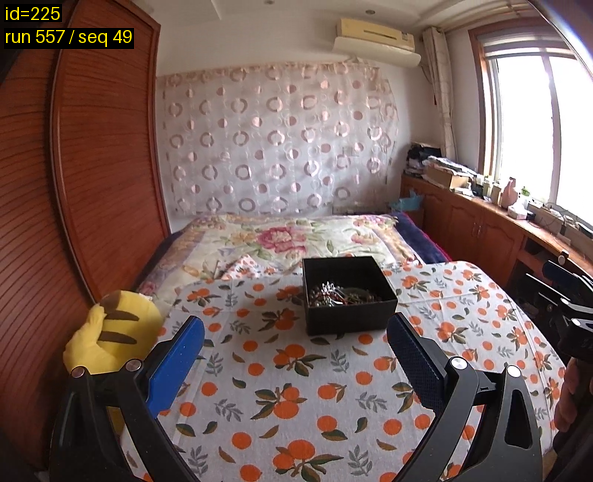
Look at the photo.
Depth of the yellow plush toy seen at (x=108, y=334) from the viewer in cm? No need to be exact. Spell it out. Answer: Thirty-six centimetres
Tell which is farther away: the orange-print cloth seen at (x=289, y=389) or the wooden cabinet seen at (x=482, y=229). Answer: The wooden cabinet
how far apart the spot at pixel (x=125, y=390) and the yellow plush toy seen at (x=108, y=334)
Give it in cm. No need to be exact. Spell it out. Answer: Fifty centimetres
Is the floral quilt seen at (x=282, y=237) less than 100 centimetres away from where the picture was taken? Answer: No
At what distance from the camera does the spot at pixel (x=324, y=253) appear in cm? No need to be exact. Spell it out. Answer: One hundred ten centimetres
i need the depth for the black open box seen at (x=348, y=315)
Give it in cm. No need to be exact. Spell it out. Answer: Twenty-nine centimetres
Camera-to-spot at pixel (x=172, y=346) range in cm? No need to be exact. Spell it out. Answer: Eight centimetres
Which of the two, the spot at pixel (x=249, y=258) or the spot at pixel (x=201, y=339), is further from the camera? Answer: The spot at pixel (x=249, y=258)
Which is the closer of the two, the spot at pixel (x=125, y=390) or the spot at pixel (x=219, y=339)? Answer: The spot at pixel (x=125, y=390)
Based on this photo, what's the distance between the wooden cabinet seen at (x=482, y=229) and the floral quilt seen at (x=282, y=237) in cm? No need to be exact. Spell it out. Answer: One hundred thirty-four centimetres
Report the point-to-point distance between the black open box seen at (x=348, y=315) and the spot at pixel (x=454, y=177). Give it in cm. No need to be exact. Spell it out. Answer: One hundred seventy-six centimetres
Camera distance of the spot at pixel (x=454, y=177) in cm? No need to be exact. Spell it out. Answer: One hundred forty-two centimetres
